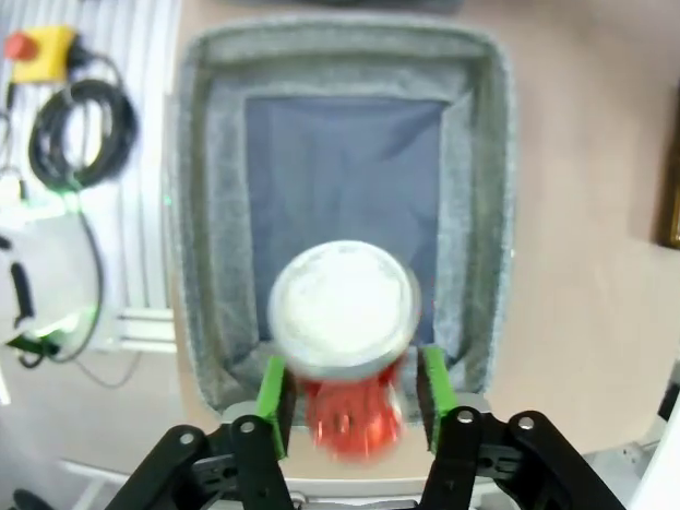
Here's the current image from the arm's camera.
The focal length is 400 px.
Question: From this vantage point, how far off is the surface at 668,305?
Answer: 14.3 in

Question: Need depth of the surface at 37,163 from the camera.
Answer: 16.1 in

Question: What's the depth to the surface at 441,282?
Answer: 13.0 in

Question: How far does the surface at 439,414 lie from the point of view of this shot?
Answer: 4.0 in

